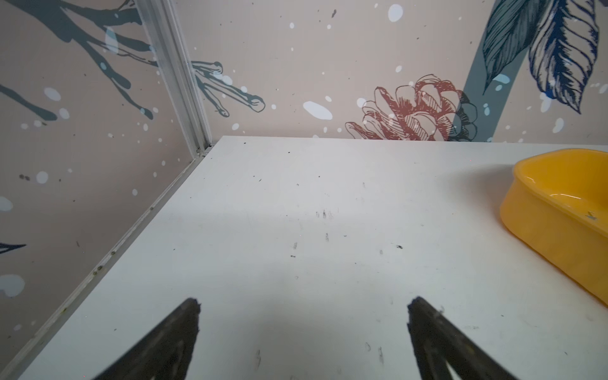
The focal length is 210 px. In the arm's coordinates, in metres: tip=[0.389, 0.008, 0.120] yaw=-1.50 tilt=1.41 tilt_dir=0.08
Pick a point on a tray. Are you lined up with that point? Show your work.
Tray: pixel (542, 237)
Where the gripper would land if lowered straight down: below the image
Error right in the image ≈ 0.249 m
Error up in the image ≈ 0.101 m
Image right, in the arm's axes = (cos(yaw), sin(yaw)) = (cos(-1.50), sin(-1.50)) = (0.071, -0.997)
Image up, in the arm's axes = (-sin(yaw), cos(yaw)) = (0.997, 0.071)
Move = error right × image right + error up × image up = 0.249 × (0.071, -0.997) + 0.101 × (0.997, 0.071) = (0.118, -0.241) m
Target = tip + move = (0.389, 0.008) + (0.118, -0.241) = (0.507, -0.233) m
Length of the move = √(0.118² + (-0.241)²) = 0.268 m
Lined up (within 0.02 m)? 0.268 ≥ 0.02, so no
